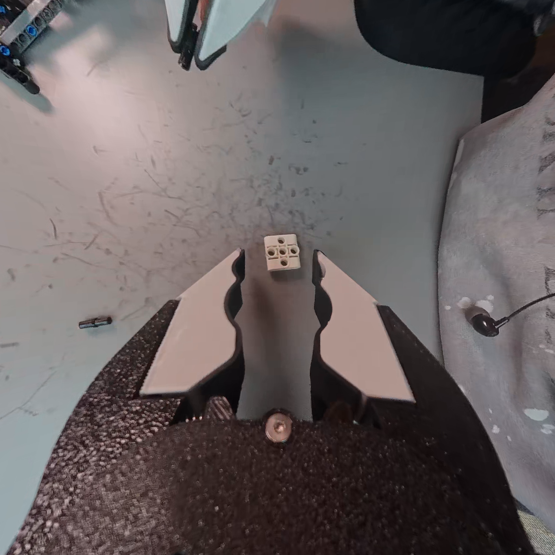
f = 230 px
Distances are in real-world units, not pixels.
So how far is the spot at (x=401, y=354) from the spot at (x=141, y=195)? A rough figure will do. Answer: Going straight from the spot at (x=401, y=354) to the spot at (x=141, y=195) covers 18 cm.
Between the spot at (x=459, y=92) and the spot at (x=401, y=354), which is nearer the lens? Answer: Comparing how far the spot at (x=401, y=354) and the spot at (x=459, y=92) are from the camera, the nearer is the spot at (x=401, y=354).
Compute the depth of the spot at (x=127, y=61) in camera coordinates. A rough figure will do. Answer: In camera coordinates, the spot at (x=127, y=61) has a depth of 18 cm.
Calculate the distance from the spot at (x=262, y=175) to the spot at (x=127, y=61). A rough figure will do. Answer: A string stretched from the spot at (x=262, y=175) to the spot at (x=127, y=61) would measure 13 cm.
